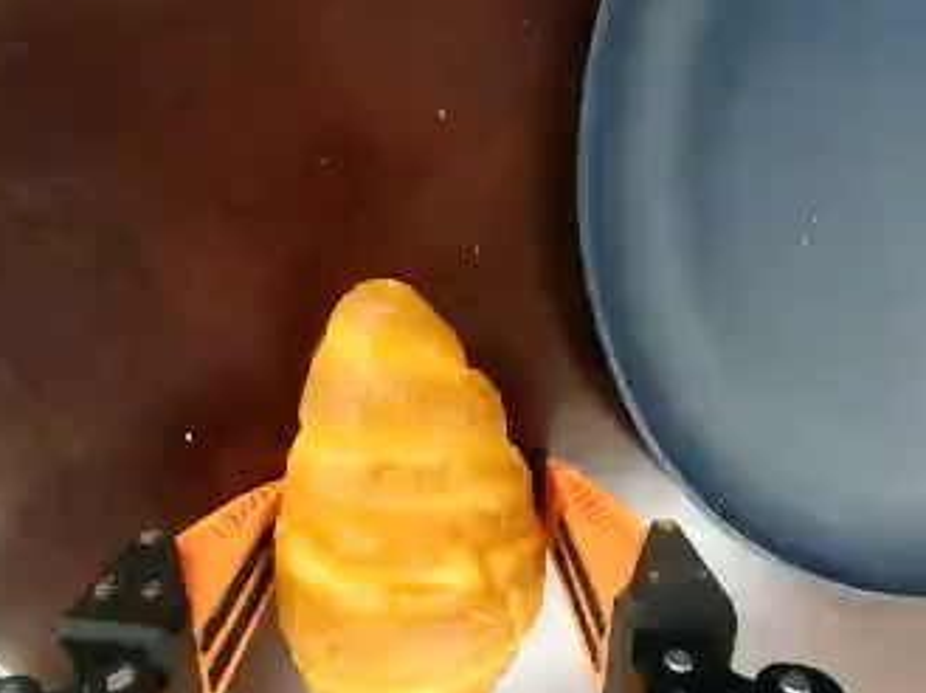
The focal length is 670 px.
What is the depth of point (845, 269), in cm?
18.3
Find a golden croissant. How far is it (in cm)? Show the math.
Location: (409, 547)
Edge pixels: (277, 542), (541, 542)
Size in the image = 541 − 277 = 264 px
Real size ≈ 6.3 cm
Depth = focal length × real size / size in the image = 670 × 6.3 / 264 = 16.0 cm
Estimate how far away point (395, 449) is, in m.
0.149
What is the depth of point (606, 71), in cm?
15.0
